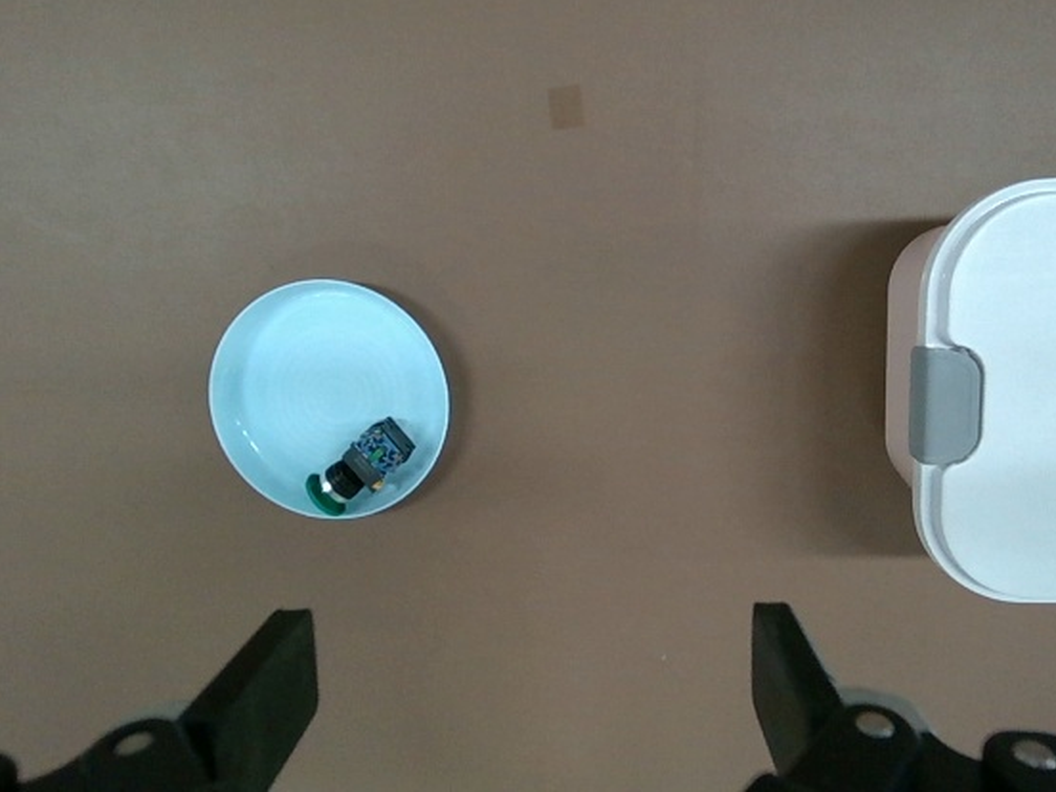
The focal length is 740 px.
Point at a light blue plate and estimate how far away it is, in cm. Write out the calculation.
Pixel: (289, 372)
Edges: (209, 399), (450, 399)
Span in pixels = 450 - 209 = 241 px
Real span ~ 18.6 cm
Depth = focal length * real span / span in pixels = 740 * 18.6 / 241 = 57.1 cm
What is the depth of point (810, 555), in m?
0.574
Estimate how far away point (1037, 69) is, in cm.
51.8
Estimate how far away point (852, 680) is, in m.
0.585
